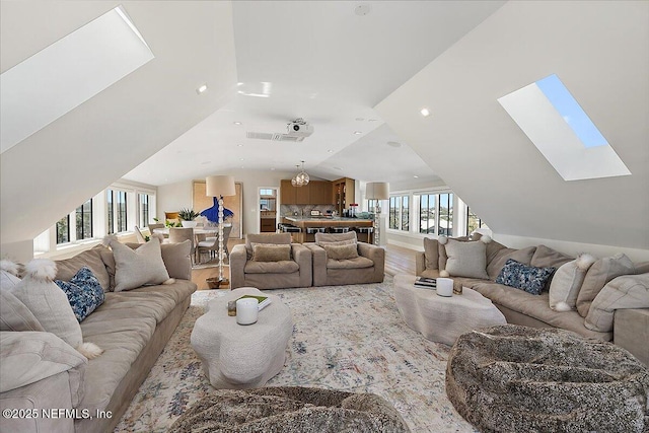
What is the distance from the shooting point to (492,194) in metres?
4.12

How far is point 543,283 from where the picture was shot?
3.18 m

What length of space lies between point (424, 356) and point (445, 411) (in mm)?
691

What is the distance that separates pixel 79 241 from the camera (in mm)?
5562

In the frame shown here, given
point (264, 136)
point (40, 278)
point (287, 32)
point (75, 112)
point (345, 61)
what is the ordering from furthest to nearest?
point (264, 136), point (345, 61), point (287, 32), point (75, 112), point (40, 278)

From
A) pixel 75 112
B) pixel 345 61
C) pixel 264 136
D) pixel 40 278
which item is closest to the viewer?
pixel 40 278

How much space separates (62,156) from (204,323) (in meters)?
1.79

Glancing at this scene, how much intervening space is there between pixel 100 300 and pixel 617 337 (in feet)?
12.8

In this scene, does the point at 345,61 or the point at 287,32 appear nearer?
the point at 287,32

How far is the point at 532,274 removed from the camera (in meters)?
3.28

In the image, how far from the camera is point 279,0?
7.07ft

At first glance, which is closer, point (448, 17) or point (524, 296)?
point (448, 17)

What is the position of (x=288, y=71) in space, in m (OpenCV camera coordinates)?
(-0.38, -1.53, 3.29)

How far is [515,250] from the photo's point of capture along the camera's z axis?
3873 millimetres

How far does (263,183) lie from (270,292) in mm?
7738

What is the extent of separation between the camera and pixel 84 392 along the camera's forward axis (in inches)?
55.7

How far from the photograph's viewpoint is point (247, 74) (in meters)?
3.43

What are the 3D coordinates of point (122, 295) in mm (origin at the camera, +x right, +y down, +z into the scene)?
(-1756, 686, 2703)

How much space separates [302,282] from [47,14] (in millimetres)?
3924

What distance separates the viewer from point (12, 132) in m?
1.93

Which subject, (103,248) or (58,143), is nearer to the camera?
(58,143)

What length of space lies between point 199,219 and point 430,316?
9.55m

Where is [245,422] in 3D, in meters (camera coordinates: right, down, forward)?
(-0.29, 0.76, 1.15)
